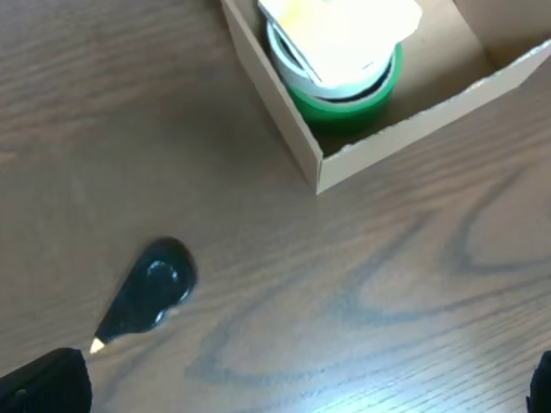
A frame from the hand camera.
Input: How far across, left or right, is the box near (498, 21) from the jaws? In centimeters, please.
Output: 14.9cm right
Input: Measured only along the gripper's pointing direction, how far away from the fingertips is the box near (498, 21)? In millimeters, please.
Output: 324mm
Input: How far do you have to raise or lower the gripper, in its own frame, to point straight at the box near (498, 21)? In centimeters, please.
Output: 3.9cm up
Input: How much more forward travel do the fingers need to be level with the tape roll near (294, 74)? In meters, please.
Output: 0.248m
